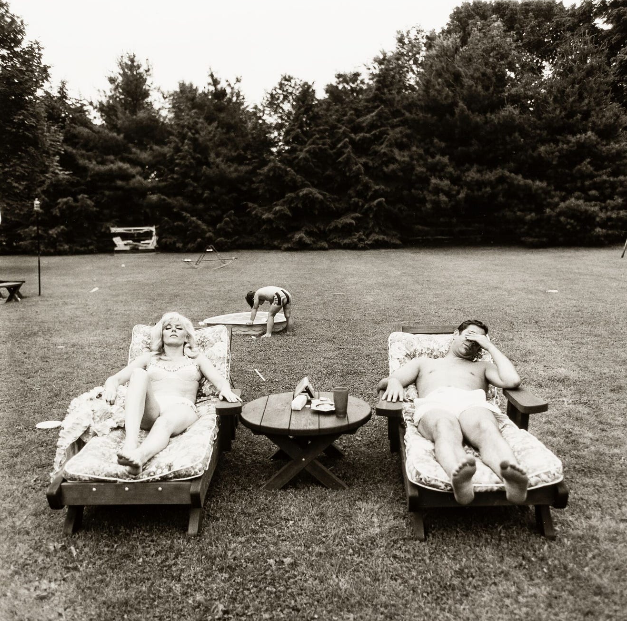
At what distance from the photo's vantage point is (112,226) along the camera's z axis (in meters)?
28.7

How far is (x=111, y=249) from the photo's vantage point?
93.5 ft

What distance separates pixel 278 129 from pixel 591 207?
14.9 metres

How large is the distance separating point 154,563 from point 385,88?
2713 centimetres

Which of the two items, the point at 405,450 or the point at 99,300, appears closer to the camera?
the point at 405,450

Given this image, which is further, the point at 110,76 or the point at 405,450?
the point at 110,76

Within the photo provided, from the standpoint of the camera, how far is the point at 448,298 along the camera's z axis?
13495 millimetres

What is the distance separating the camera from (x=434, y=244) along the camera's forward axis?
28.0 metres

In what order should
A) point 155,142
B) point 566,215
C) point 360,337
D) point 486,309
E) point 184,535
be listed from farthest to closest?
1. point 155,142
2. point 566,215
3. point 486,309
4. point 360,337
5. point 184,535

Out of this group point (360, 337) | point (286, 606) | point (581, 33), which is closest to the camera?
point (286, 606)

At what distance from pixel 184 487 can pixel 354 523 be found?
1215 mm

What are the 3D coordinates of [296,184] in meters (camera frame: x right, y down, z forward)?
(-0.84, -6.21, 28.41)

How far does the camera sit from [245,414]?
458cm

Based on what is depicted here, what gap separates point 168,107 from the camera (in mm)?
30038

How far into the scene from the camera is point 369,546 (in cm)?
374

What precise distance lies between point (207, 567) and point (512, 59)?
1033 inches

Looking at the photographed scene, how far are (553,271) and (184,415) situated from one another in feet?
49.9

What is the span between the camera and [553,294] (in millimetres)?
13198

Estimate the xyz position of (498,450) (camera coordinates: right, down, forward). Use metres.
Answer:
(1.24, 0.94, 3.77)

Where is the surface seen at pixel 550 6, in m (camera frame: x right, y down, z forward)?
(9.29, -11.91, 22.51)

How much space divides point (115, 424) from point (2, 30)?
401cm

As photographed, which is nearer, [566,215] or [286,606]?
[286,606]

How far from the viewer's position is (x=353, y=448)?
209 inches
